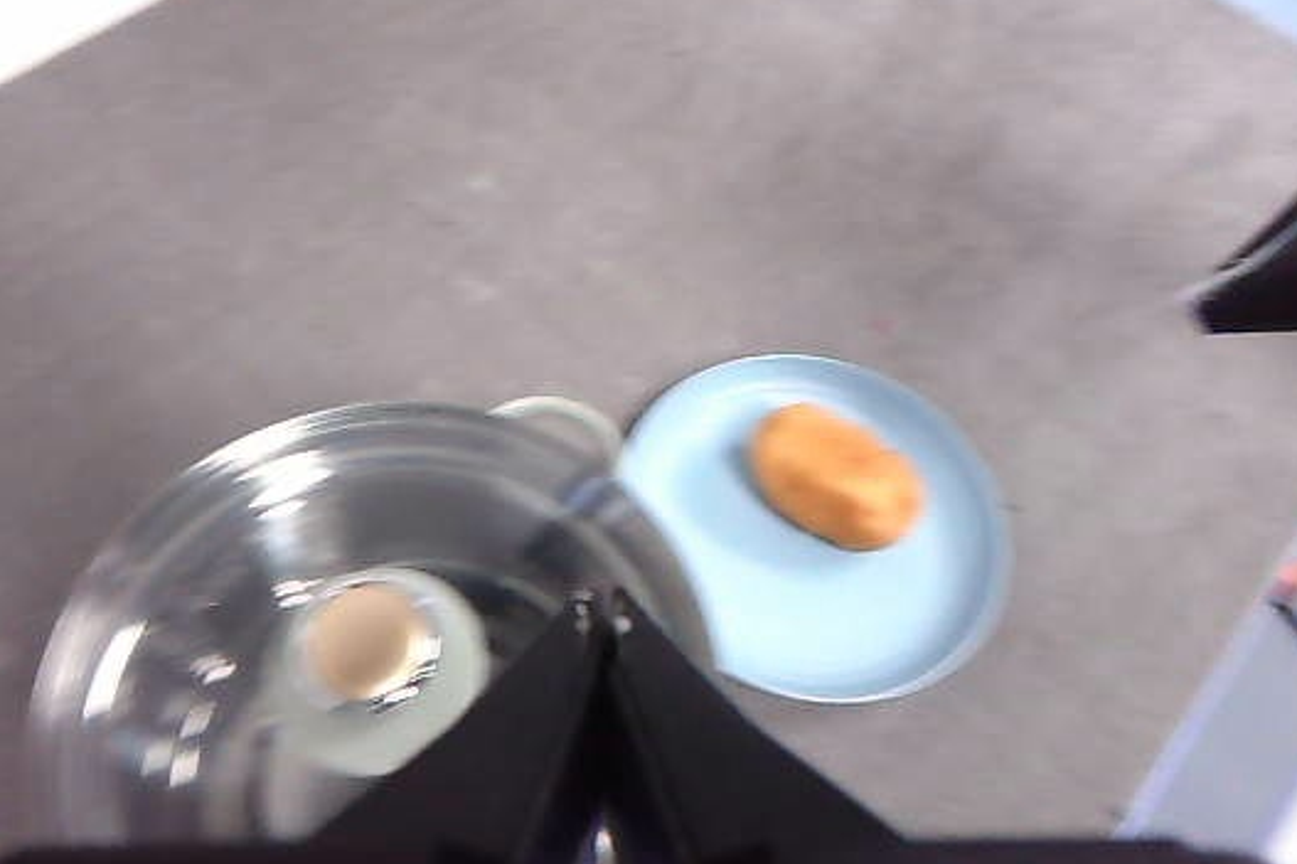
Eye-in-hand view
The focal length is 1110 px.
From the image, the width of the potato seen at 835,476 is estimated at 62 mm.
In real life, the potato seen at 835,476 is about 97 mm long.
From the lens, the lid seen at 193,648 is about 430 mm away.
